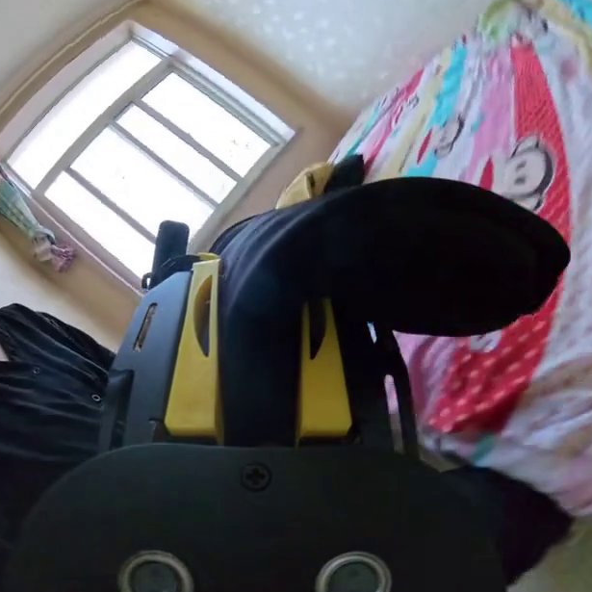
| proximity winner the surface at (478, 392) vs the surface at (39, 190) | The surface at (478, 392). |
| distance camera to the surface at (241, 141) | 6 feet. |
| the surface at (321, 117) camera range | 6 feet. |
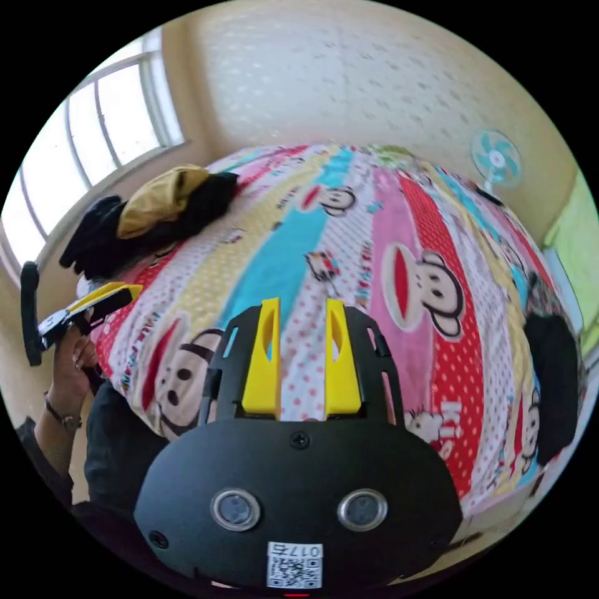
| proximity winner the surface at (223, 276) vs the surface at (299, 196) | The surface at (223, 276). |
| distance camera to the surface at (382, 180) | 2 feet. |
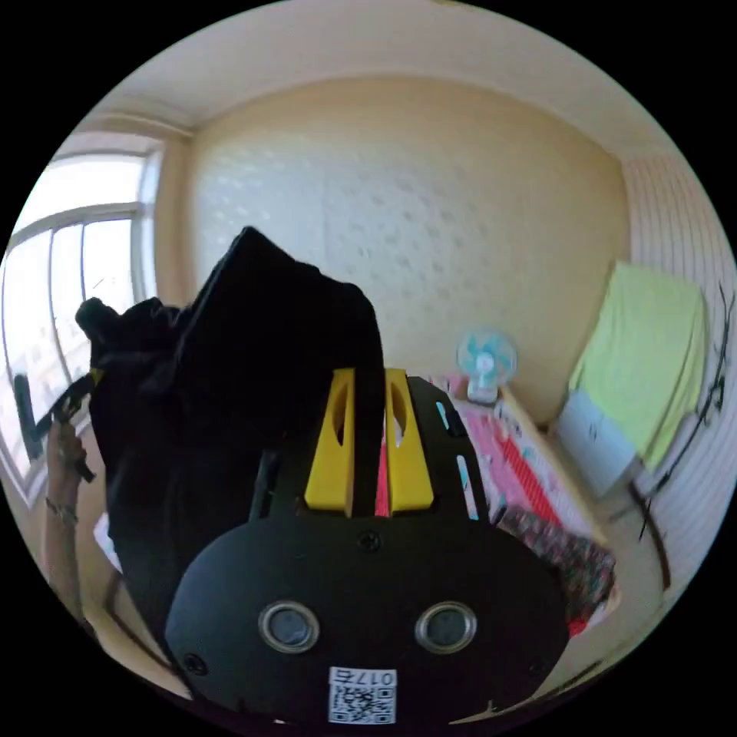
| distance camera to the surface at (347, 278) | 4 feet. |
